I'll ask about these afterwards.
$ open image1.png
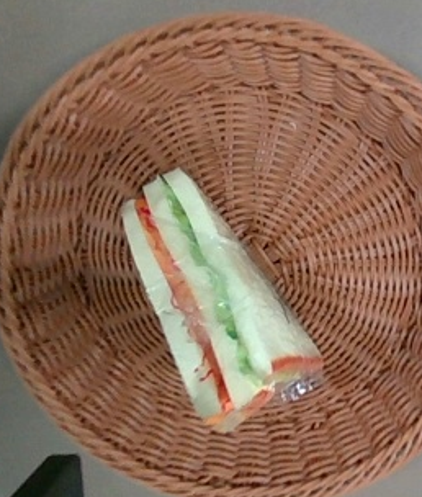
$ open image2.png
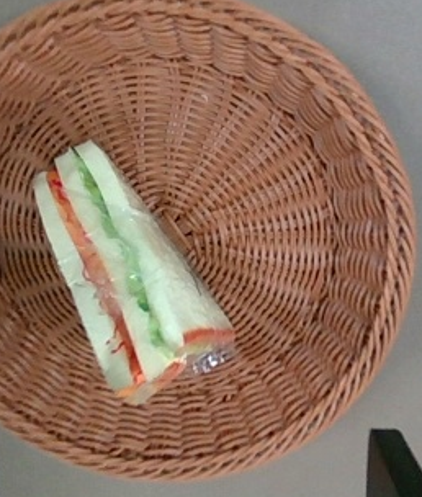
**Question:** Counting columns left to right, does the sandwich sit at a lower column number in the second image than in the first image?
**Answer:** Yes.

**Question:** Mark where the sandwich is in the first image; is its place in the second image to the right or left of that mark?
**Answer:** Left.

